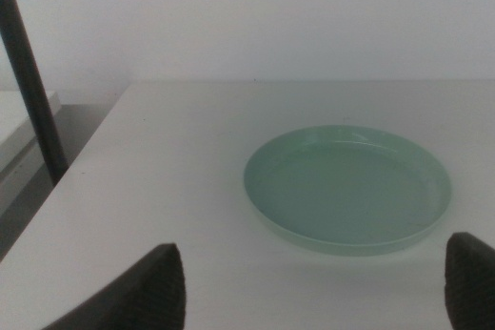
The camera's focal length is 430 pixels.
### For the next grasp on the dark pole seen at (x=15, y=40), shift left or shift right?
Left

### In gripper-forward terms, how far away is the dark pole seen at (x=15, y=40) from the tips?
10.6 in

